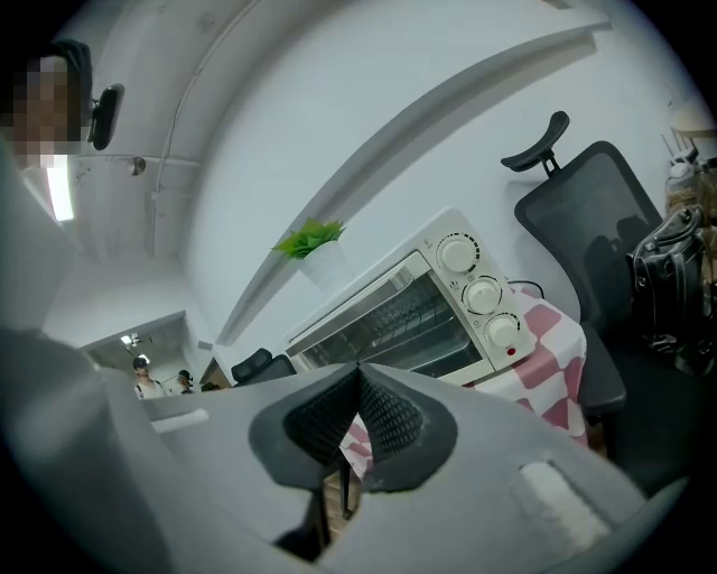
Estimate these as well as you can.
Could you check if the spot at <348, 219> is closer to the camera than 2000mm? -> yep
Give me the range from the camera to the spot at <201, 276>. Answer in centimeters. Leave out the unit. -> 157.7
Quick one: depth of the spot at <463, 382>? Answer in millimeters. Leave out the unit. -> 231
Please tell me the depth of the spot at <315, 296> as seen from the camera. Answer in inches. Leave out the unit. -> 42.0
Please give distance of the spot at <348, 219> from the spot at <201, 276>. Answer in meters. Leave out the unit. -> 1.960
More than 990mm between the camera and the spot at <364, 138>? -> nope
